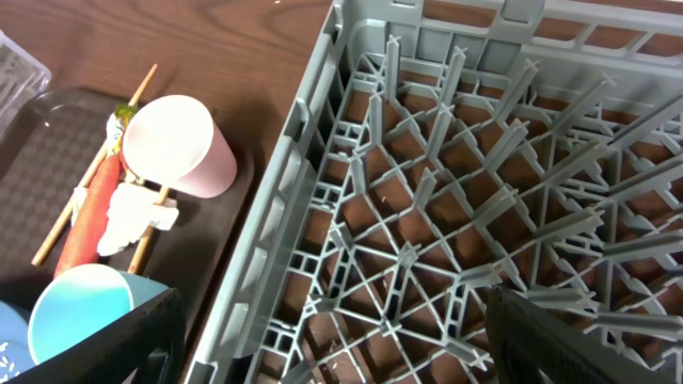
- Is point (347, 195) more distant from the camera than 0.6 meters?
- No.
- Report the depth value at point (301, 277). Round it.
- Approximately 0.31 meters.
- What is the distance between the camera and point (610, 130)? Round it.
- Approximately 0.31 meters.
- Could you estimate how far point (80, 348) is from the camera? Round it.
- Approximately 0.06 meters.
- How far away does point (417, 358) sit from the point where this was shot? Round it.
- Approximately 0.28 meters.
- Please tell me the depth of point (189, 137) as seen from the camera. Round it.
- Approximately 0.32 meters.
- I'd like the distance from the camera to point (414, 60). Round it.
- Approximately 0.36 meters.
